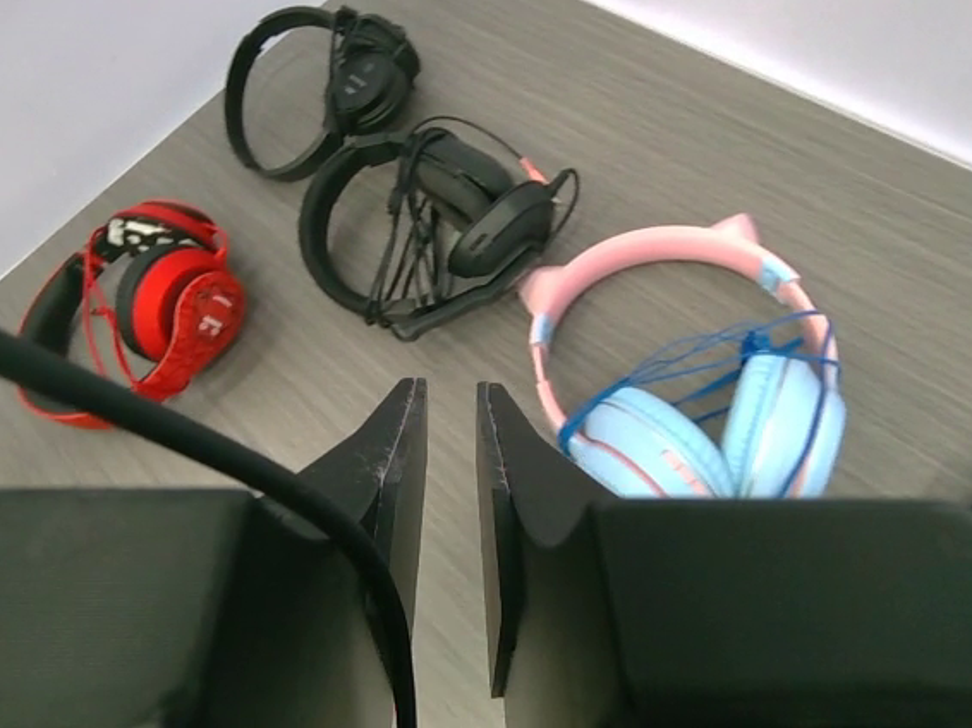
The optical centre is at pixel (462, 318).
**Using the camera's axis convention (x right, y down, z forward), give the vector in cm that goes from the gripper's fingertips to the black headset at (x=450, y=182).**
(-0.6, -11.2, 31.6)

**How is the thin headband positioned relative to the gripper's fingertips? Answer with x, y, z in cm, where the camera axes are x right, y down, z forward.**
(17.9, -6.6, 29.5)

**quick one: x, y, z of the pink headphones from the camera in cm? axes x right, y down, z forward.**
(9.0, 6.4, 35.2)

